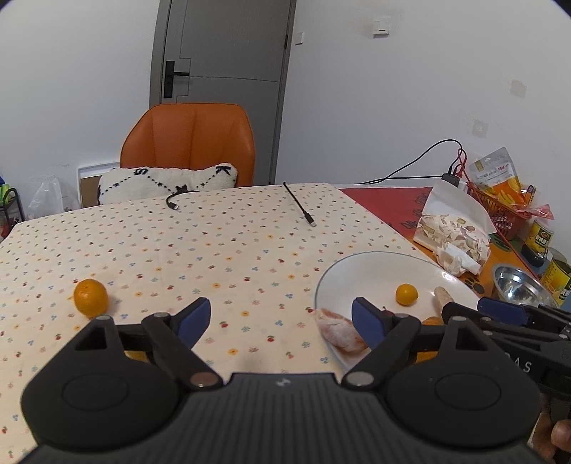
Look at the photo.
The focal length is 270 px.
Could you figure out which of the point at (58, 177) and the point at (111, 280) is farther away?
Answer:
The point at (58, 177)
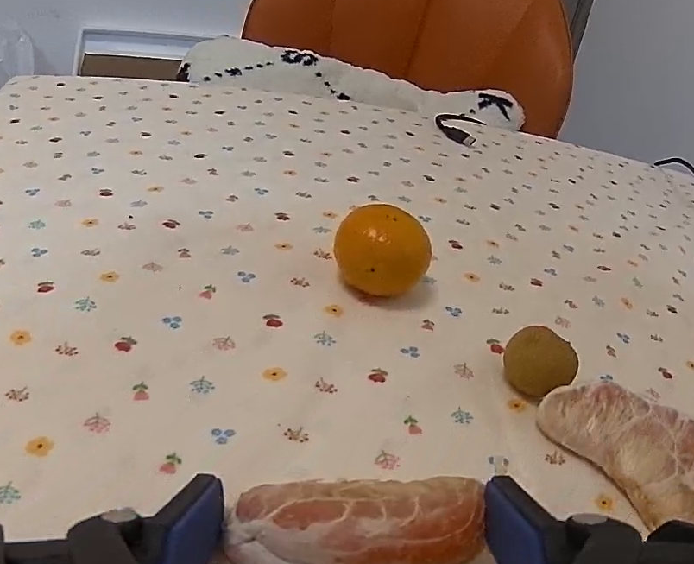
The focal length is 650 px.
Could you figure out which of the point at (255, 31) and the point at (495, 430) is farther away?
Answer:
The point at (255, 31)
